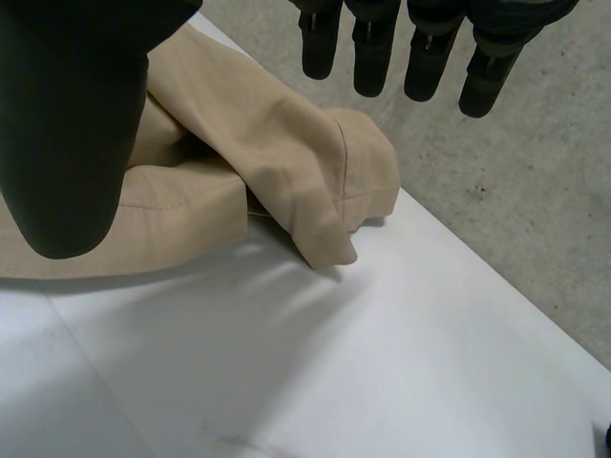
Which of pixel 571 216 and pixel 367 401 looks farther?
pixel 571 216

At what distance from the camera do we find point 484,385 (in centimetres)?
28.9

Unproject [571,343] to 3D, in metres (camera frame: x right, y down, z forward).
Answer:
(0.365, 0.160, 0.505)

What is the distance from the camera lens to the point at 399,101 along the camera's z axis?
0.599 meters

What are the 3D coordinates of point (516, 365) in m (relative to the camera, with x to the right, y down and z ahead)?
(0.197, 0.129, 0.344)

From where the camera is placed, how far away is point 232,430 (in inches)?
6.52

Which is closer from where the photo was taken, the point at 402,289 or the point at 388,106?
the point at 402,289

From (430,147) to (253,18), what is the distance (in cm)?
41.7

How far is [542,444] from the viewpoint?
10.70 inches

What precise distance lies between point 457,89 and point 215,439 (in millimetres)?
560

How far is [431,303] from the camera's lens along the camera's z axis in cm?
34.7

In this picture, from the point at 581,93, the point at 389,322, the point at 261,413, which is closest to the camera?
the point at 261,413

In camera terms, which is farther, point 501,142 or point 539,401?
point 501,142

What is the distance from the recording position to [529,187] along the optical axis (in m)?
0.528

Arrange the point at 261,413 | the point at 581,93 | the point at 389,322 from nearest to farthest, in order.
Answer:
the point at 261,413, the point at 389,322, the point at 581,93

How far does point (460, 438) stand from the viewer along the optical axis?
230 mm

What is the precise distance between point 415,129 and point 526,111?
0.152m

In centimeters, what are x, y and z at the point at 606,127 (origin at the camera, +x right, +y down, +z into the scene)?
(38.6, -12.5, 47.3)

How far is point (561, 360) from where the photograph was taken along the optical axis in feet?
1.403

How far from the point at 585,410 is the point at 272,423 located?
13.84 inches

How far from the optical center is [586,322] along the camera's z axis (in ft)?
1.703

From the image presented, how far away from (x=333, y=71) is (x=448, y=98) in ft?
0.651

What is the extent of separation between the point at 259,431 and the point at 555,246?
1.704 ft
